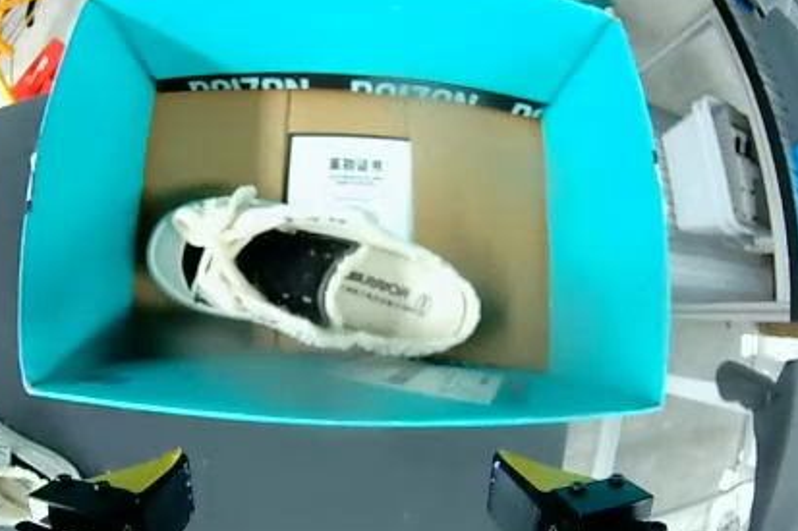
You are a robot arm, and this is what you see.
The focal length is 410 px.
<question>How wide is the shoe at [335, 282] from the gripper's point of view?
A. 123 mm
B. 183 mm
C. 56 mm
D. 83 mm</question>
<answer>D.</answer>
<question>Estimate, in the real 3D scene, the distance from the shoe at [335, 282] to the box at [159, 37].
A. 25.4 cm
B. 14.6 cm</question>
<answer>A.</answer>
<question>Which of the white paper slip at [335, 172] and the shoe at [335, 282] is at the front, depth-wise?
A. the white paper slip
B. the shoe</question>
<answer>B.</answer>
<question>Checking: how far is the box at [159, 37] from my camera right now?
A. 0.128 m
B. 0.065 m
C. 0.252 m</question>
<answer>C.</answer>
